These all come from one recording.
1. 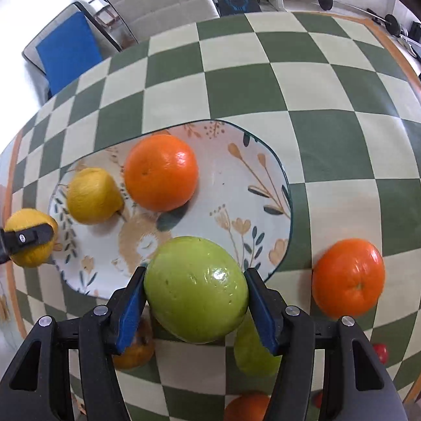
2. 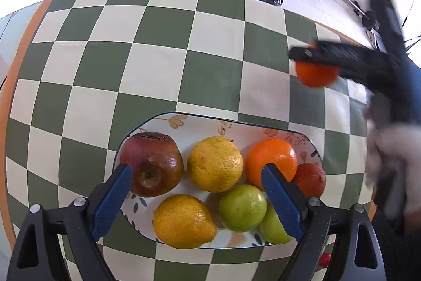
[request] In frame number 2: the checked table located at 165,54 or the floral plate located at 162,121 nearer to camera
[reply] The floral plate
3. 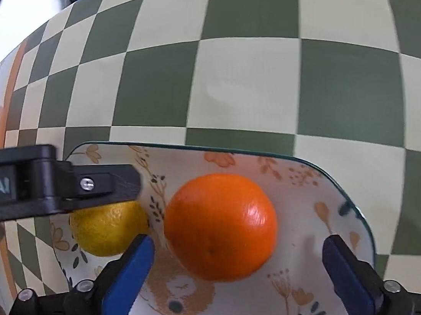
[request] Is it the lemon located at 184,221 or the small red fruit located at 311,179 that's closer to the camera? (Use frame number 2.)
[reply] The lemon
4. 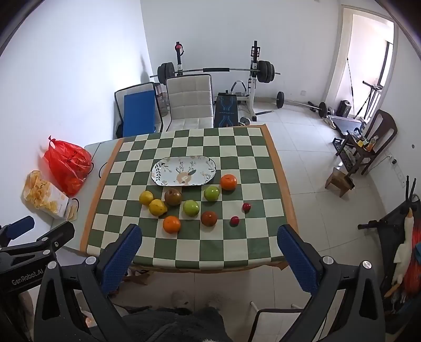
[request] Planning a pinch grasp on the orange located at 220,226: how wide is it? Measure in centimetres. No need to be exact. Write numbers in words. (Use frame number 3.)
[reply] Six centimetres
